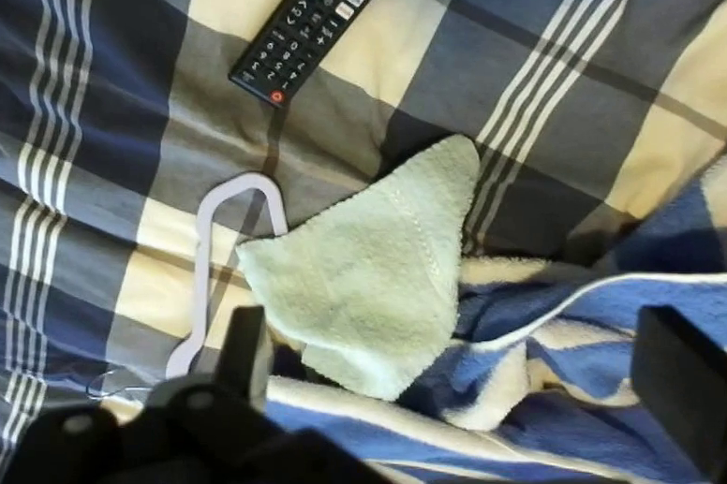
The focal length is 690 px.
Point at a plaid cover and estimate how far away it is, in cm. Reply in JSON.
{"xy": [584, 33], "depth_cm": 42.3}
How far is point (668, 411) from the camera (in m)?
0.146
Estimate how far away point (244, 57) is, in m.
0.445
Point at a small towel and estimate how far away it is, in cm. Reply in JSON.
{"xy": [350, 279], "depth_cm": 52.8}
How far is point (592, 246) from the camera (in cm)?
50.0
